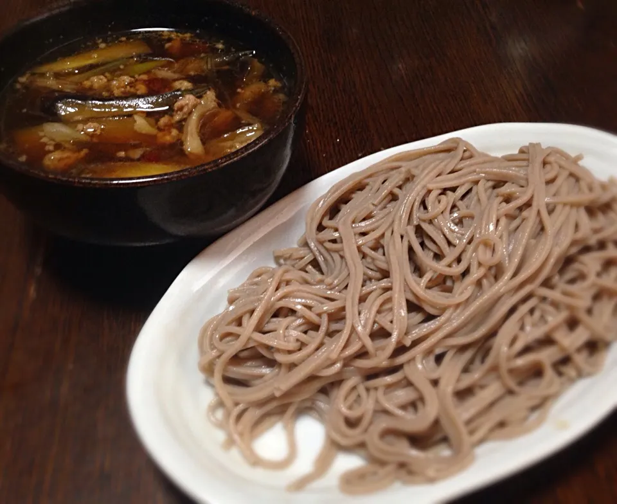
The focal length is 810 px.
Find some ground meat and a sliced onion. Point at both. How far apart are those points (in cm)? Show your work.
Ground meat: pixel (63, 159), depth ≈ 32.8 cm
Sliced onion: pixel (196, 125), depth ≈ 34.1 cm
Offset in the image plane ≈ 5.4 cm
Depth offset = 34.1 - 32.8 = 1.3 cm
Straight-line distance = sqrt(offset in the image plane^2 + depth offset^2) = sqrt(5.4^2 + 1.3^2) = 5.6 cm
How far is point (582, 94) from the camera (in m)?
0.433
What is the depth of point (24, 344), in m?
0.327
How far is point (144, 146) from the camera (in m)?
0.336
